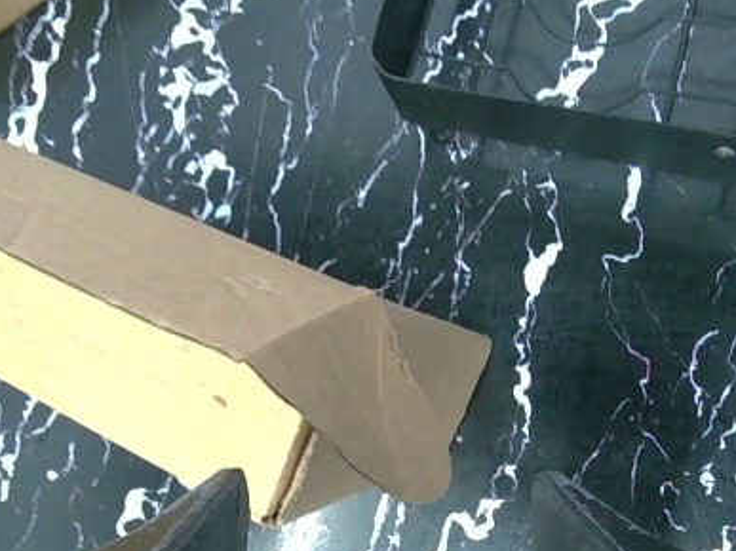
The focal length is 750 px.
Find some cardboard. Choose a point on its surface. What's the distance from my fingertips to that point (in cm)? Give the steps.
Where the fingertips would meet: pixel (386, 485), depth ≈ 14.9 cm
Cardboard: pixel (309, 369), depth ≈ 16.0 cm
Ahead = object depth - fingertip depth = 16.0 - 14.9 = 1.1 cm
Right of the fingertips ≈ -1.7 cm
Down from the fingertips ≈ -2.3 cm
Total distance = √(ahead² + right² + down²) = √(1.1² + (-1.7)² + (-2.3)²) = 3.1 cm
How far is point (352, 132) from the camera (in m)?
0.394
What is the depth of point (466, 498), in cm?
35.9
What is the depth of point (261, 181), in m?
0.404
